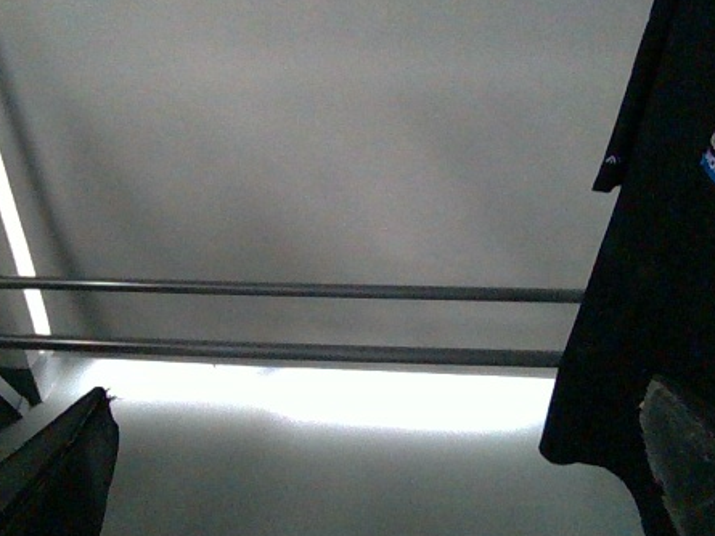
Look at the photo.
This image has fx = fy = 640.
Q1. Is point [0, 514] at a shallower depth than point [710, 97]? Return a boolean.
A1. true

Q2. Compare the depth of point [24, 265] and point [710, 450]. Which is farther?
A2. point [24, 265]

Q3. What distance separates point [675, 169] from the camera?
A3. approximately 27.6 inches

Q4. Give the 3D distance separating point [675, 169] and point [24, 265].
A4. approximately 54.9 inches

